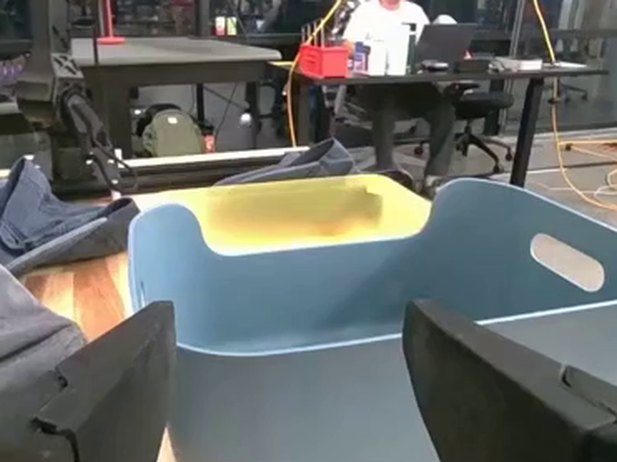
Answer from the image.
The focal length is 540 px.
How far does the hand need to go straight ahead to be even with the blue bin @ (301,444)?

0.087 metres

left/right distance from the fingertips to the blue bin @ (301,444)

0.012 metres right

Vertically, in the gripper's view, how far is the blue bin @ (301,444) from the jaws' center line?

0.112 metres down

